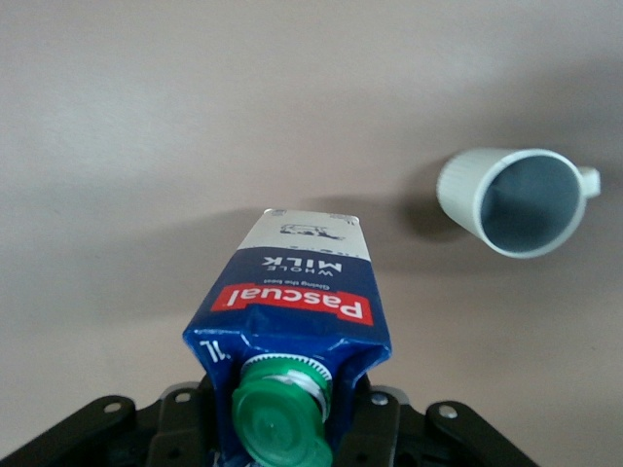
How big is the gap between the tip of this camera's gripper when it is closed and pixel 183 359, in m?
0.30

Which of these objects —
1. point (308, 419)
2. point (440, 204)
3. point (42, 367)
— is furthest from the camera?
point (42, 367)

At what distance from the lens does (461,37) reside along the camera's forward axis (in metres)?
0.34

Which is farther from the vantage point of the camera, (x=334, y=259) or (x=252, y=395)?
(x=334, y=259)

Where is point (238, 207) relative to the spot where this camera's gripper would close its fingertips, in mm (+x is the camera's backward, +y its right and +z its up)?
(-211, -65, 92)

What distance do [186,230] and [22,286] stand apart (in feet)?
0.62

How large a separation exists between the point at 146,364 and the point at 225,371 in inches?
13.99

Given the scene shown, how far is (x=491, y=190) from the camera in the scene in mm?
375

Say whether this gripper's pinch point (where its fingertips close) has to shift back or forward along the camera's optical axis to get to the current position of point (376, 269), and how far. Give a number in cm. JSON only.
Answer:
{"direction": "forward", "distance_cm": 23.1}

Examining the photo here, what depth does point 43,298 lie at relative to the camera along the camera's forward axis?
0.40m

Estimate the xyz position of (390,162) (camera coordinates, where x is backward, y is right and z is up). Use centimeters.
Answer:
(-36.5, 7.4, 7.2)

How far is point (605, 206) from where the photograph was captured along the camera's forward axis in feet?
1.25

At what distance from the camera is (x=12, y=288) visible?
39.5 cm

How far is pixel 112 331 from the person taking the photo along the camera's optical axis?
0.41 metres

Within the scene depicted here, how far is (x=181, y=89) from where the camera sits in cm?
34.3

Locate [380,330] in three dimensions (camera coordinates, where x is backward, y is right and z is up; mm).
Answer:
(-125, 22, -31)

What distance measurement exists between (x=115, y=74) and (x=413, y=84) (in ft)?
0.89

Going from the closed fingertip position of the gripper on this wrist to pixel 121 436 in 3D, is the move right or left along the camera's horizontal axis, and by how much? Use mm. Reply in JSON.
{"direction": "left", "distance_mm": 43}

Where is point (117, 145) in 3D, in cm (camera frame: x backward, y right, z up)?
(-35.6, -18.7, 8.8)

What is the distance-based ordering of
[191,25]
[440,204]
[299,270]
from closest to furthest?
[299,270], [191,25], [440,204]

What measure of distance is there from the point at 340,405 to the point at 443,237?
0.976ft

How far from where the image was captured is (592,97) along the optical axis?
13.85 inches

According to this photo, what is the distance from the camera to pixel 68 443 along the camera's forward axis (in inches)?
3.64

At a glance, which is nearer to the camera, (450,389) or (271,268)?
(271,268)

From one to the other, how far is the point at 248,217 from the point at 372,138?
0.14 m

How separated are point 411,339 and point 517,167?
0.681 feet
